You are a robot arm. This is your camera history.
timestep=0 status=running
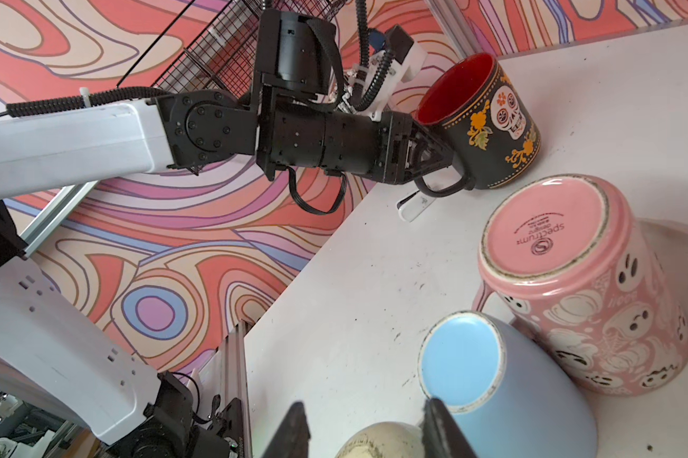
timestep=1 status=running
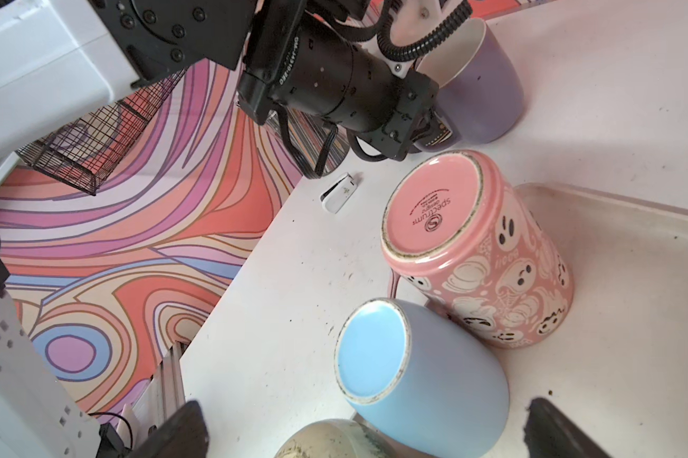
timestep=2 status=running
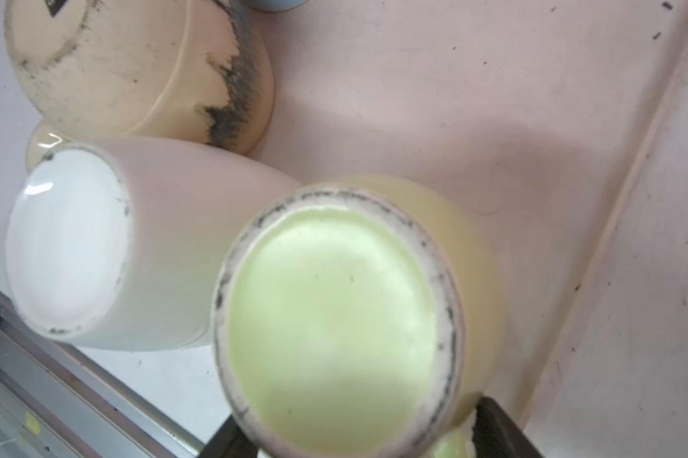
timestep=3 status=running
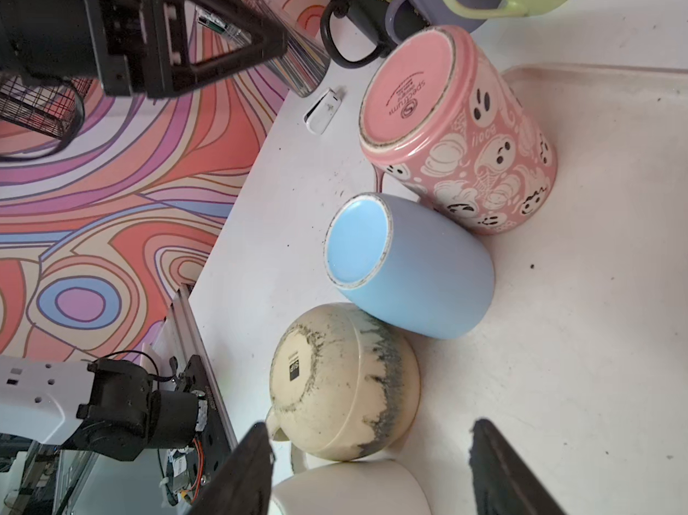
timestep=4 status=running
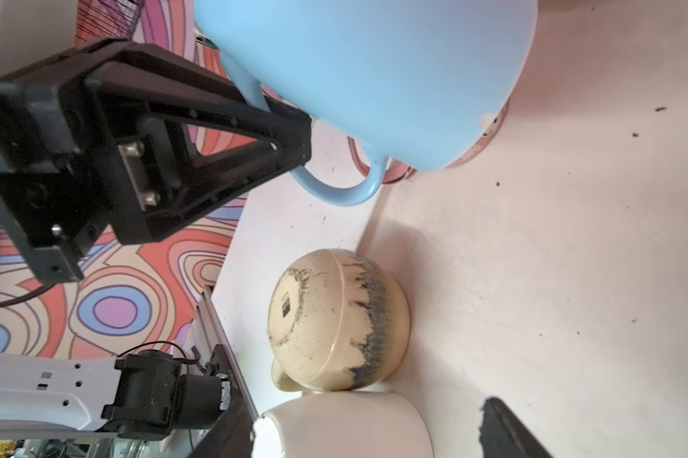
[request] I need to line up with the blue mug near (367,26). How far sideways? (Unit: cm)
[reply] 0.4 cm right.
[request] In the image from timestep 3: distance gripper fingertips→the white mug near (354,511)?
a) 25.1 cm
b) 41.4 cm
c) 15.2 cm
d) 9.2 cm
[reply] c) 15.2 cm
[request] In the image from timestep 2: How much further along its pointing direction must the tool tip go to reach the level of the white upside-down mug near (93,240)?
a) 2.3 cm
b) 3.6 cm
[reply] a) 2.3 cm
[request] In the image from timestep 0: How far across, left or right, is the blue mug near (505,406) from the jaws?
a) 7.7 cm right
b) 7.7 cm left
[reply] a) 7.7 cm right
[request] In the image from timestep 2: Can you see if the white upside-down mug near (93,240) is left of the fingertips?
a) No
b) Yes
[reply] b) Yes
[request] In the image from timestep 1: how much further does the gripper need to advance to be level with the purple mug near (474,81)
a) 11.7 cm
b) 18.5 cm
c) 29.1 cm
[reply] c) 29.1 cm
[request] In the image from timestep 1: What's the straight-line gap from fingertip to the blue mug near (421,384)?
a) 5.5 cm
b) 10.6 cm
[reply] b) 10.6 cm
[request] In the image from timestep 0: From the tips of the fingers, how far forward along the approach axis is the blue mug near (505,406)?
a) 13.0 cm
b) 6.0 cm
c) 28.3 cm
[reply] b) 6.0 cm
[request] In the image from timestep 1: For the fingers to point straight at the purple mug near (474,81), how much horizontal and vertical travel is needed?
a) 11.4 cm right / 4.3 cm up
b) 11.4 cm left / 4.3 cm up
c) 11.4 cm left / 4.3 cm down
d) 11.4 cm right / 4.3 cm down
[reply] a) 11.4 cm right / 4.3 cm up
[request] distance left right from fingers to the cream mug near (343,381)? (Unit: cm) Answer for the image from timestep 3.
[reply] 1.0 cm left.
